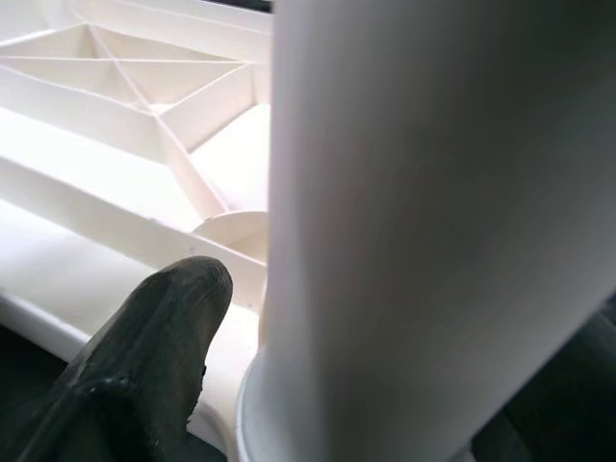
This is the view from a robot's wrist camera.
How far is the spot at pixel (512, 210) from me, looking through this camera? [meters] ~0.047 meters
Am I right that the spot at pixel (458, 139) is closer to the camera than the spot at pixel (117, 281), or not? Reply YES or NO. YES
Please give distance of the leg near (432, 220) from the spot at pixel (290, 434). [meters] ~0.050 meters
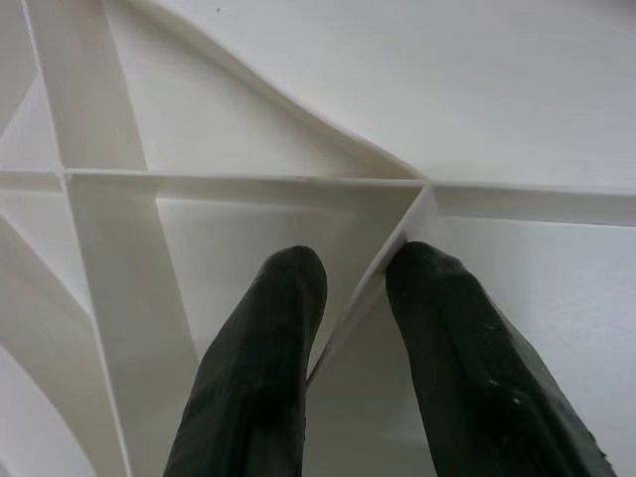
How far is the spot at pixel (280, 322) from me, looking through this camera? [meters] ~0.067 meters
Am I right that the spot at pixel (413, 128) is closer to the camera than the spot at pixel (138, 137), or not? Reply YES or NO. YES
Please give distance of the spot at pixel (609, 315) from the spot at pixel (280, 322). [meters] ~0.080 meters
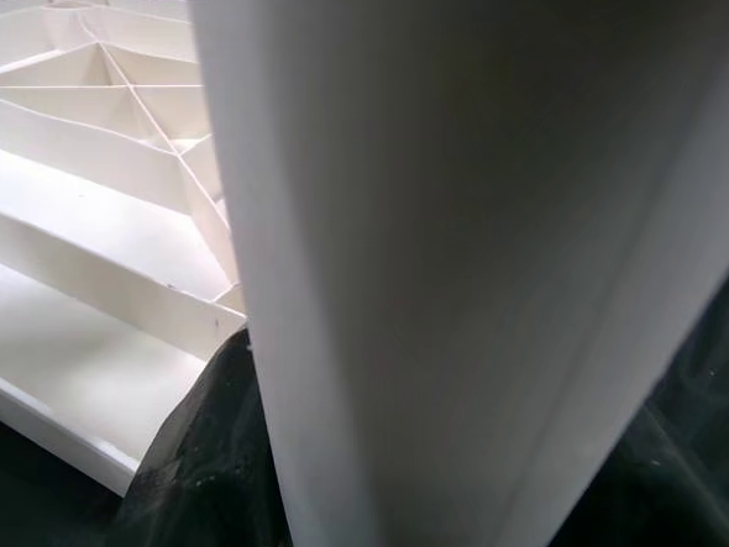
How far is the leg near (452, 230) from me, looking through this camera? [meters] ~0.049 meters
Please give distance of the leg near (452, 230) from the spot at pixel (612, 327). [meters] ~0.022 meters
